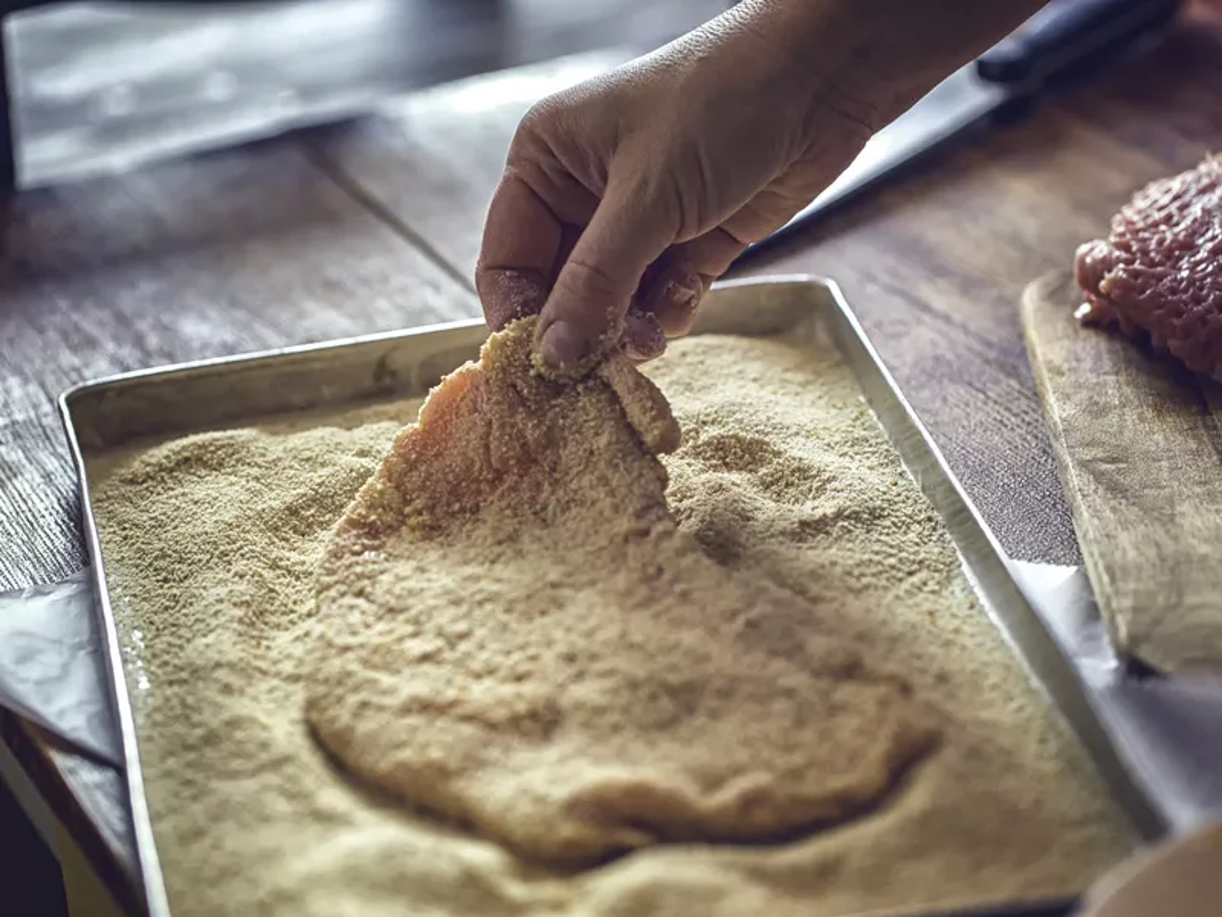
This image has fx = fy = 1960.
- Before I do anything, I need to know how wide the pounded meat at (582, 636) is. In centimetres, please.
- 13.8 centimetres
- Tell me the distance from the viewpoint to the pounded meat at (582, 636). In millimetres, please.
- 603 millimetres
